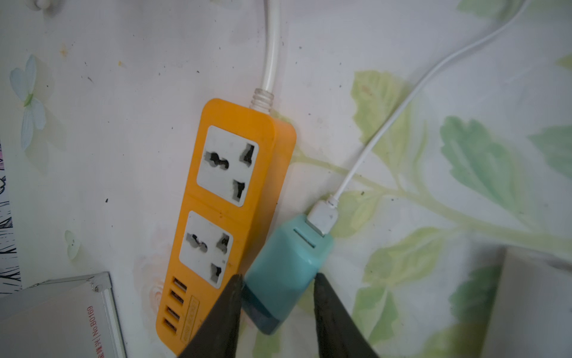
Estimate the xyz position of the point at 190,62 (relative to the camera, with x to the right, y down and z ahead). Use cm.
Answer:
(-7.0, -8.0, 15.6)

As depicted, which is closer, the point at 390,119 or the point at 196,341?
the point at 196,341

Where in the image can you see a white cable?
(386, 123)

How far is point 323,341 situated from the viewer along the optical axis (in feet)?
0.264

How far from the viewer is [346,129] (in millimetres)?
115

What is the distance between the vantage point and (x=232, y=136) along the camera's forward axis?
0.109 m

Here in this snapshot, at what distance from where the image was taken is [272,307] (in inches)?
3.61

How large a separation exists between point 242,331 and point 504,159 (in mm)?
184

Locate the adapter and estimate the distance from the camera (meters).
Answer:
(287, 266), 0.092 meters

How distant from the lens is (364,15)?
0.355 ft

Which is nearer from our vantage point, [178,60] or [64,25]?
[178,60]

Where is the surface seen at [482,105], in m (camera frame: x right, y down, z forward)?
(0.093, -0.029, 0.092)

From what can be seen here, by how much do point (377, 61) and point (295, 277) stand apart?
0.111m

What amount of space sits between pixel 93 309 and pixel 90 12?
27.6 centimetres

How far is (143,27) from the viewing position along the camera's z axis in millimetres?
174

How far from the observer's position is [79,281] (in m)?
0.202

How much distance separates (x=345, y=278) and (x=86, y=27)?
0.323 m

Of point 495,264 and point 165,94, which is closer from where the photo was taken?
point 495,264

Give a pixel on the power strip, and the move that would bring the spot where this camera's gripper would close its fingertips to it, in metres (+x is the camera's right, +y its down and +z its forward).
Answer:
(234,198), offset (-0.025, -0.037, 0.016)

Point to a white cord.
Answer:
[268,56]

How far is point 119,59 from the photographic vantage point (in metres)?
0.189
